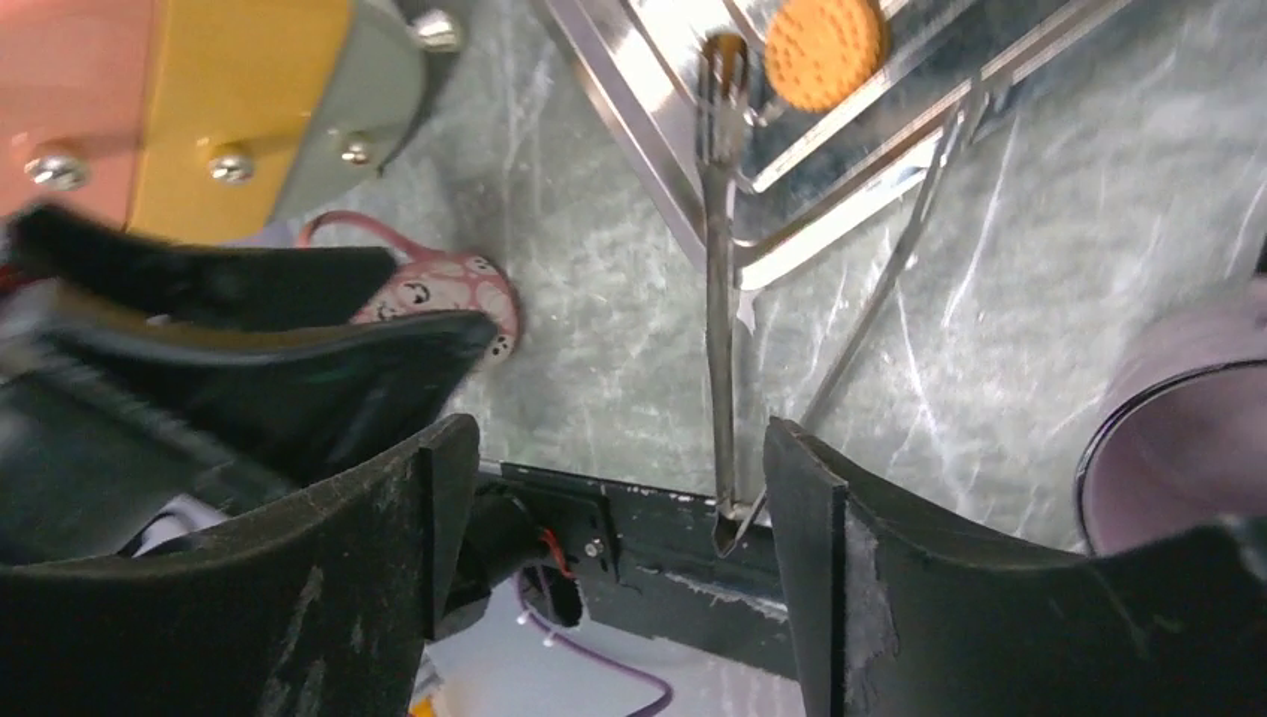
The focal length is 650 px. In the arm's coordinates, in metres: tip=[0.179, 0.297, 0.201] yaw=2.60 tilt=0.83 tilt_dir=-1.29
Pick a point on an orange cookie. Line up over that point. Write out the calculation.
Orange cookie: at (829, 33)
Where the gripper would land: (904, 285)
Error right in the picture ≈ -0.037 m
Error up in the picture ≈ 0.103 m
Picture right, in the arm's axes = (cos(yaw), sin(yaw)) = (cos(2.60), sin(2.60)) = (-0.857, 0.516)
Picture up, in the arm's axes = (-sin(yaw), cos(yaw)) = (-0.516, -0.857)
Move = error right × picture right + error up × picture up = -0.037 × (-0.857, 0.516) + 0.103 × (-0.516, -0.857) = (-0.021, -0.107) m
Goal = tip + move = (0.179, 0.297) + (-0.021, -0.107) = (0.158, 0.190) m
Length of the move = √((-0.021)² + (-0.107)²) = 0.109 m
Lined up to begin with (within 0.02 m)? 0.109 ≥ 0.02, so no
